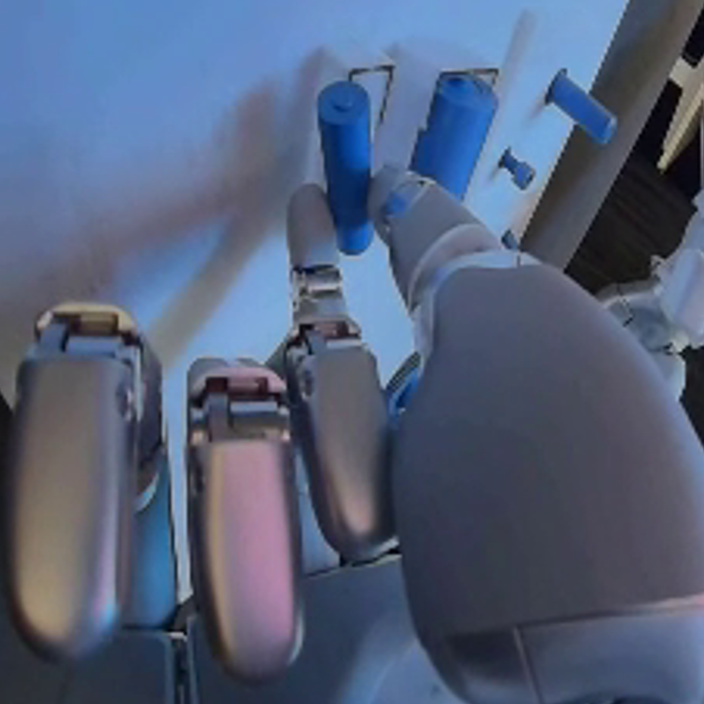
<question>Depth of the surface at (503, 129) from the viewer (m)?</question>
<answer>Approximately 0.205 meters.</answer>
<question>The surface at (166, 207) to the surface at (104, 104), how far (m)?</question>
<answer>Approximately 0.032 meters.</answer>
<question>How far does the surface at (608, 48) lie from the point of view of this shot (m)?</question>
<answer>Approximately 0.262 meters.</answer>
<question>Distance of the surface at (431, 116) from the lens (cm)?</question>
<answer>Approximately 13.5 centimeters.</answer>
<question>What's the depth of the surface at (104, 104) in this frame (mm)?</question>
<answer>Approximately 81 millimeters.</answer>
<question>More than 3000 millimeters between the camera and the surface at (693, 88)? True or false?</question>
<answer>False.</answer>
